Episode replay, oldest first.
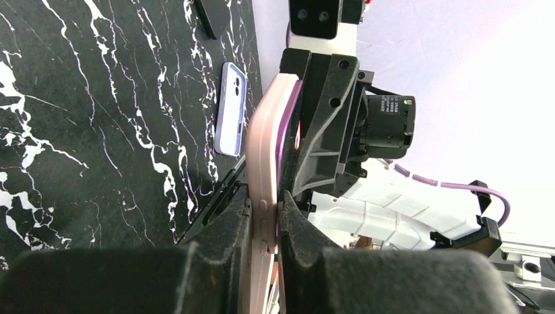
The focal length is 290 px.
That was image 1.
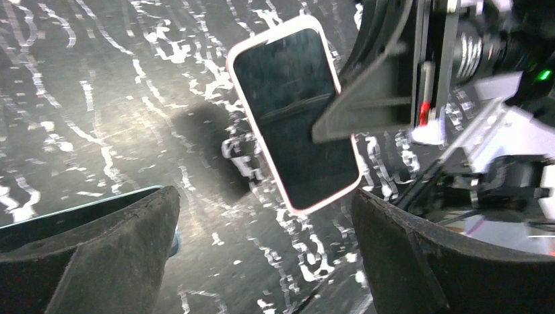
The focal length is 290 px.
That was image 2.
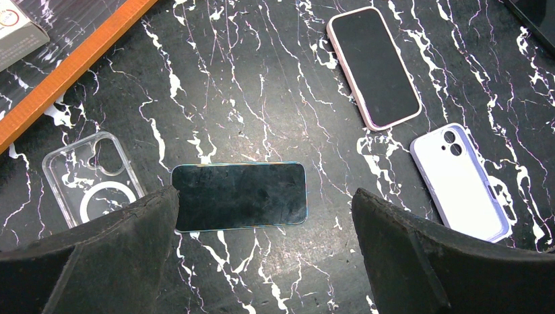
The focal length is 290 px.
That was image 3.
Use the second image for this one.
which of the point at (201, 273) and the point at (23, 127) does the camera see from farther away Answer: The point at (201, 273)
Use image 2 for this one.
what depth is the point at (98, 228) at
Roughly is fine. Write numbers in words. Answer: Nine centimetres
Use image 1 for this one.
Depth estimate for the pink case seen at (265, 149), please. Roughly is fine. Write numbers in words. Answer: Eleven centimetres
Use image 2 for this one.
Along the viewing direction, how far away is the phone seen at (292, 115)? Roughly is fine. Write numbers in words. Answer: Twenty-two centimetres
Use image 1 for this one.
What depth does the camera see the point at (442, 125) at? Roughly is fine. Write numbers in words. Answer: Sixty-five centimetres
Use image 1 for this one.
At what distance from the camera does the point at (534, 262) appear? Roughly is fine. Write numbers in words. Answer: Seventy-two centimetres
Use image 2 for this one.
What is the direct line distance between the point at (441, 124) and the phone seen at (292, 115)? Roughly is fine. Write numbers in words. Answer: Forty-two centimetres
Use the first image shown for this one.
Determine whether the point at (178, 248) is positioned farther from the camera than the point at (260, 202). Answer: No
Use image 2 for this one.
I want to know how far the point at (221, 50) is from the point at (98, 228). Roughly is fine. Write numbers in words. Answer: Twenty-seven centimetres
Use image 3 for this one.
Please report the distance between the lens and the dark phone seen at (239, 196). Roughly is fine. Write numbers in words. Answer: Thirty-one centimetres
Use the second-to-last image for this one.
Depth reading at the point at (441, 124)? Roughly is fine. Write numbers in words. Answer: Fifty-three centimetres
